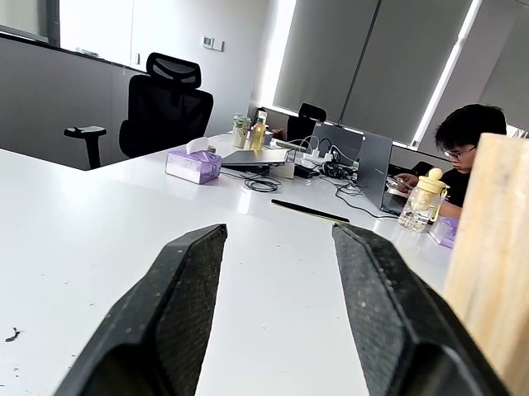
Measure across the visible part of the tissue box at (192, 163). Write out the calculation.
True span ≈ 7.2 cm
Opposite edges: (192, 181), (193, 152)
Span in the image = sqrt((193 - 192)^2 + (181 - 152)^2) = 29 px
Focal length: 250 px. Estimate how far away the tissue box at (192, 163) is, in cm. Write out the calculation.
Distance = focal length * true span / span in the image = 250 * 7.2 / 29 = 62.1 cm
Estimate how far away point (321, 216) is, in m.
0.646
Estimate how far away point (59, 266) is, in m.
0.274
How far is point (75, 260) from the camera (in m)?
0.288
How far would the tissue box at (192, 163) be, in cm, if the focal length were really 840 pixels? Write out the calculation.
Distance = focal length * true span / span in the image = 840 * 7.2 / 29 = 208.6 cm
